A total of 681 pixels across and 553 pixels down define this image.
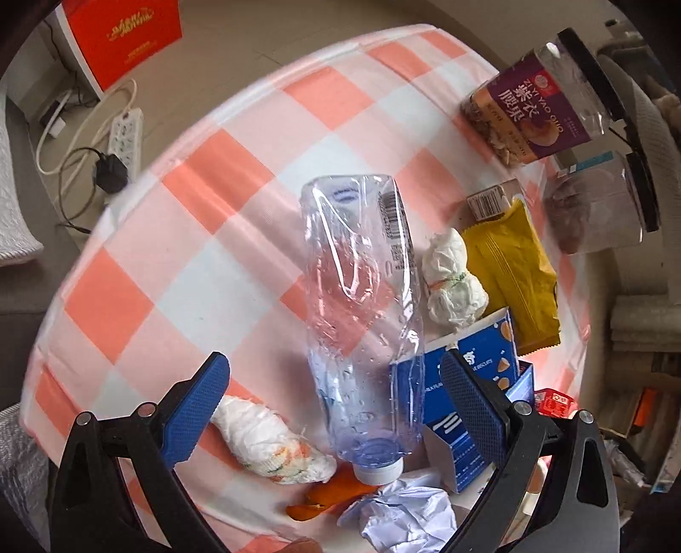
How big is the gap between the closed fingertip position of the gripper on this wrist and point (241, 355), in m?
0.058

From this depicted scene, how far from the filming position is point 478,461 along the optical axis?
135 mm

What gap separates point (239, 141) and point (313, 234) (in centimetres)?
9.4

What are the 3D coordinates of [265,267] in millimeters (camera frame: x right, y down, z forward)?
(-41, -9, 152)

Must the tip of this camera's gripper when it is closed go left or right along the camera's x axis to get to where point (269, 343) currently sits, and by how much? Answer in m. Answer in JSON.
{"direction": "left", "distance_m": 0.039}

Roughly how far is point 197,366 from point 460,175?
247mm

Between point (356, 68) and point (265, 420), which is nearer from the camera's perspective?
point (265, 420)

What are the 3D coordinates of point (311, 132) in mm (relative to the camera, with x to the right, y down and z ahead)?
(-17, -106, 164)

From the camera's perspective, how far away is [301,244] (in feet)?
0.520

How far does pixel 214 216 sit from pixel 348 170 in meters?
0.094

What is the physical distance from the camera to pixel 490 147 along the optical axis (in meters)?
0.214

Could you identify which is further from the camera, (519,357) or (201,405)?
(519,357)

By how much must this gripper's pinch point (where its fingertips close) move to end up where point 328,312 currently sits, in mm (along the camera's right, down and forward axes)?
(-3, -21, -11)

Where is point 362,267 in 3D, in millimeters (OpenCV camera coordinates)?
(12, -6, 121)

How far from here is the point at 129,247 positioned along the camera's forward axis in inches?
4.99

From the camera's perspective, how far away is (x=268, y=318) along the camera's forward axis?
0.151m

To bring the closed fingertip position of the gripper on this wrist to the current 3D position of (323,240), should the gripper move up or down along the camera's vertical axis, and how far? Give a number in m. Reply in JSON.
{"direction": "up", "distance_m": 0.054}

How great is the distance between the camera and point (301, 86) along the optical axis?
0.164 m

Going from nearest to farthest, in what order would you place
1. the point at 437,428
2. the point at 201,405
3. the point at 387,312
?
1. the point at 201,405
2. the point at 387,312
3. the point at 437,428

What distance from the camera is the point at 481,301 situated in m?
0.154

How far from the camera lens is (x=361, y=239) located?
122 mm

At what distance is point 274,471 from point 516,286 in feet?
0.668

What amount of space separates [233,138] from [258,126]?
2.0 cm

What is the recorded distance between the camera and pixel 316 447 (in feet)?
0.501

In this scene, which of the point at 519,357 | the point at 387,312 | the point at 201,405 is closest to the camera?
the point at 201,405

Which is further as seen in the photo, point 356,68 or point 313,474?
point 356,68

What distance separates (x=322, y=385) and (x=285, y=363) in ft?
0.136
